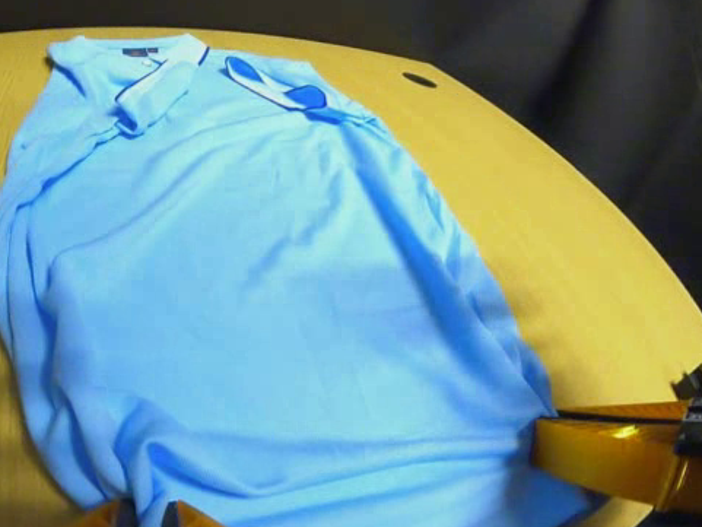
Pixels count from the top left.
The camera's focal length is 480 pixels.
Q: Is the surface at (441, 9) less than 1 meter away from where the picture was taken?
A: yes
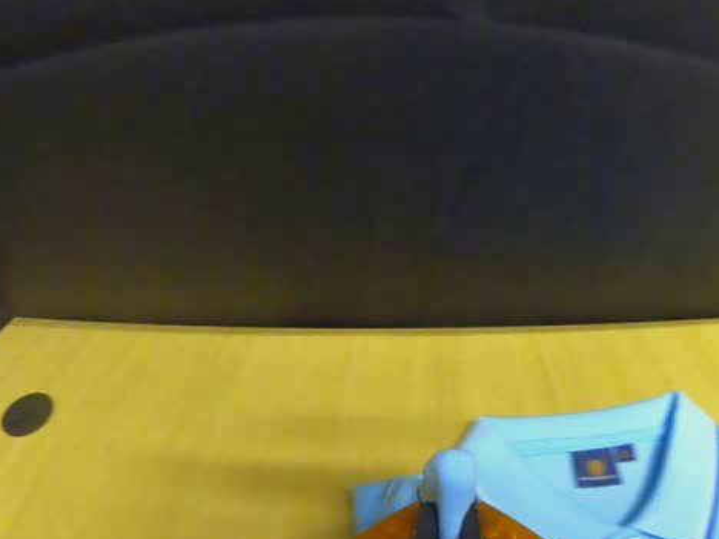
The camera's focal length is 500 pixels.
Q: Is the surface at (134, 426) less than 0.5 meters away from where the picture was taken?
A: yes
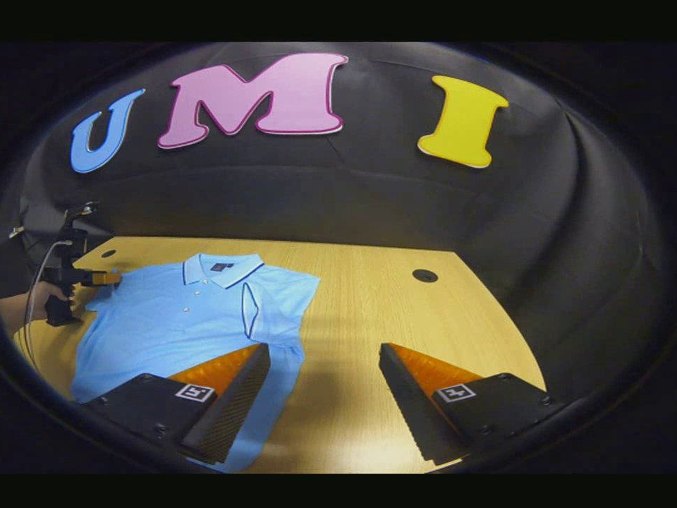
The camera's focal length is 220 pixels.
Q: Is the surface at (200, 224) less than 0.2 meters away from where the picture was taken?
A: no
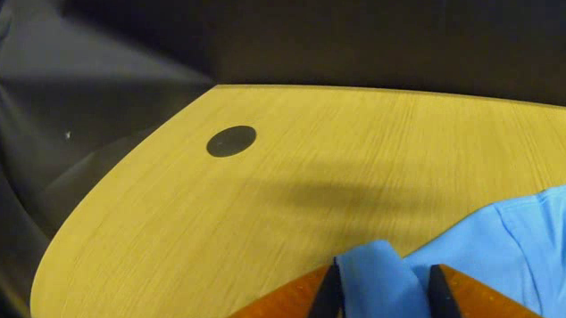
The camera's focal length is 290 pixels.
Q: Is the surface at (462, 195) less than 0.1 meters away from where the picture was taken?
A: no
